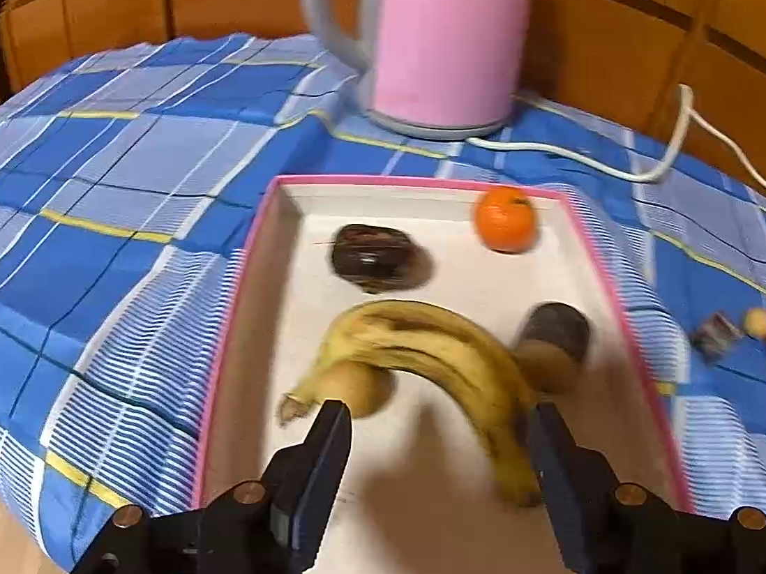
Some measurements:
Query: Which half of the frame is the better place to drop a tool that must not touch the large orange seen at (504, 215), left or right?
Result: left
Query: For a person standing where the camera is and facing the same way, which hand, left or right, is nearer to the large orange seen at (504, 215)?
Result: right
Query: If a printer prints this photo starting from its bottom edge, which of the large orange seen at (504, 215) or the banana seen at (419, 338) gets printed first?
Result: the banana
